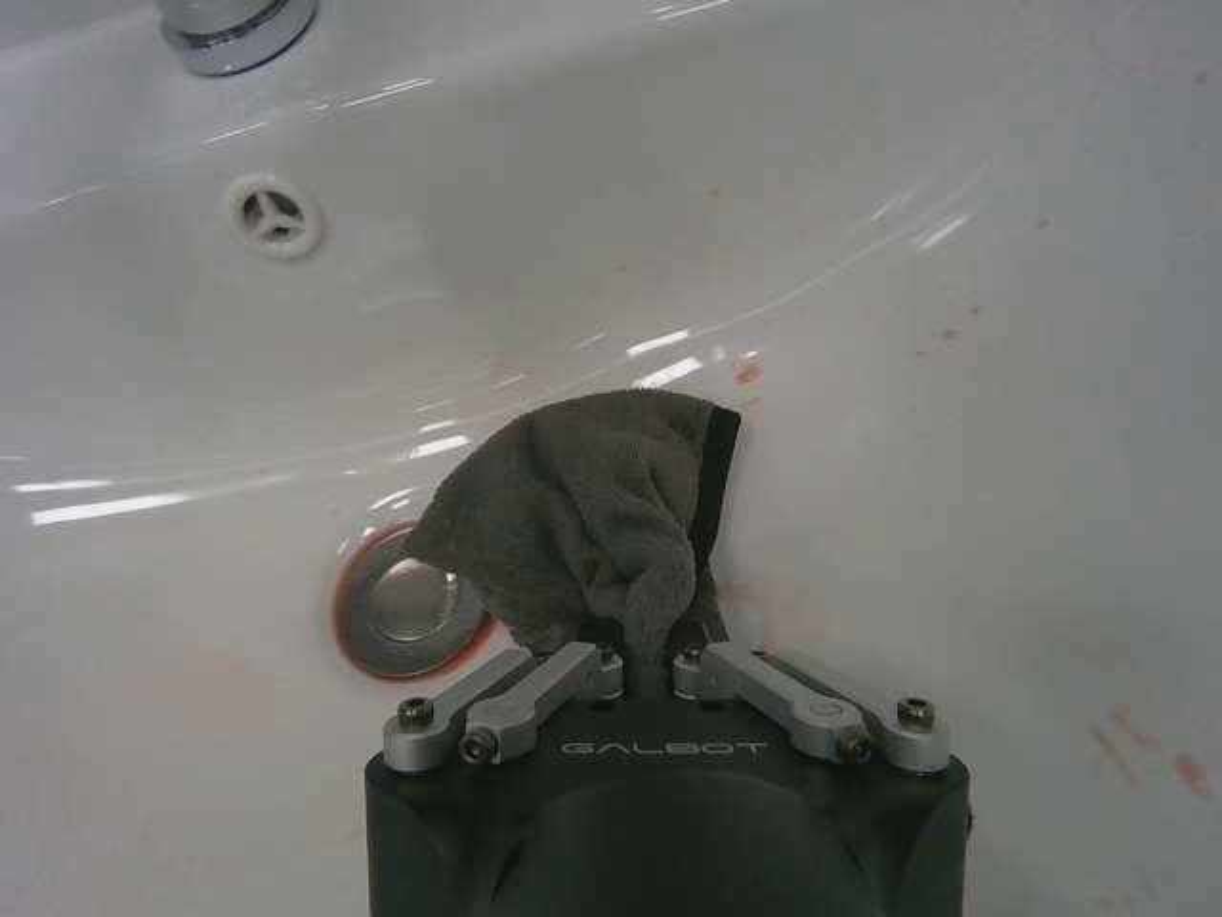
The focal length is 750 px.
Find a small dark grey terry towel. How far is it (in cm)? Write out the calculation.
Position in the image: (583, 511)
Opposite edges: (510, 627), (691, 398)
Size in the image = √((691 − 510)² + (627 − 398)²) = 292 px
Actual size ≈ 7.9 cm
Depth = focal length × actual size ÷ size in the image = 750 × 7.9 ÷ 292 = 20.3 cm
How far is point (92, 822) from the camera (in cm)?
26.2
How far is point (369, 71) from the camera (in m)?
0.224
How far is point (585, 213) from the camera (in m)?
0.240
